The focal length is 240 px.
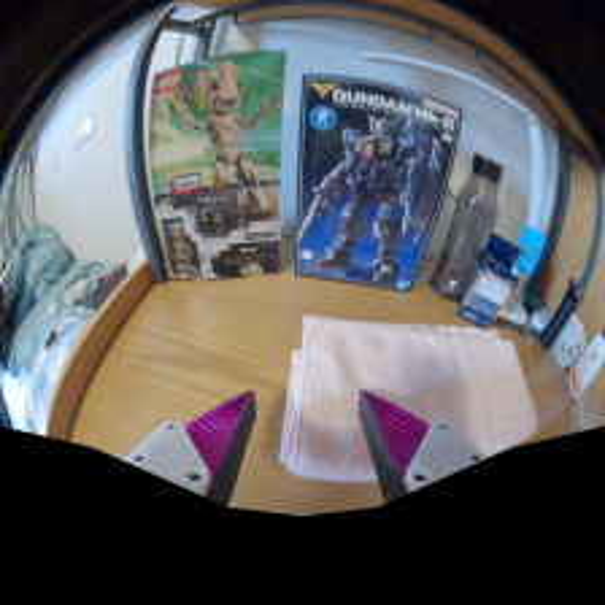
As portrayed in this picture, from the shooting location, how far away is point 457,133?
0.578 ft

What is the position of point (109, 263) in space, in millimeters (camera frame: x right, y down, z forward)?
(-754, -149, 673)

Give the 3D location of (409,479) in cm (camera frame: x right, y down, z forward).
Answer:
(3.9, 6.5, 6.0)

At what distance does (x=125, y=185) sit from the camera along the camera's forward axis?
46.6cm

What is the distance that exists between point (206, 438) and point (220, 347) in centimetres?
19.1

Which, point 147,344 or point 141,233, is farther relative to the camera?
point 141,233

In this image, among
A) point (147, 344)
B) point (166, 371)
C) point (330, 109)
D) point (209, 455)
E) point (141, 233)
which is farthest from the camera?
point (141, 233)

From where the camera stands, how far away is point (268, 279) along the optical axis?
37.6 centimetres

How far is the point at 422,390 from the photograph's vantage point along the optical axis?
227 mm

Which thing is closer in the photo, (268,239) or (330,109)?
(330,109)

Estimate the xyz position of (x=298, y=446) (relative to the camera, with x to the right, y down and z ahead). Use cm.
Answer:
(-0.4, 13.0, 18.3)

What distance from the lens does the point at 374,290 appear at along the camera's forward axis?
1.209 ft

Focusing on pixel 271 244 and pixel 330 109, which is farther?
pixel 271 244

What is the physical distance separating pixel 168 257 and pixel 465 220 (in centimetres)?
47.3

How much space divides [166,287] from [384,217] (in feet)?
1.17

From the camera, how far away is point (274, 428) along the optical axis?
8.07 inches

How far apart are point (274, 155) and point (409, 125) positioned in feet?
0.58

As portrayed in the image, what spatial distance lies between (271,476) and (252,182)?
1.127 feet

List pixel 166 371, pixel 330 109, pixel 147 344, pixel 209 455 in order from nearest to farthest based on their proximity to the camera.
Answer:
pixel 209 455 < pixel 330 109 < pixel 166 371 < pixel 147 344

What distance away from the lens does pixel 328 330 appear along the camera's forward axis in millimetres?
290

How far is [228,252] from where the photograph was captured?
1.134 ft

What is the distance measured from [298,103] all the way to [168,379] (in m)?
0.48

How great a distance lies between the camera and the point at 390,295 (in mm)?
362
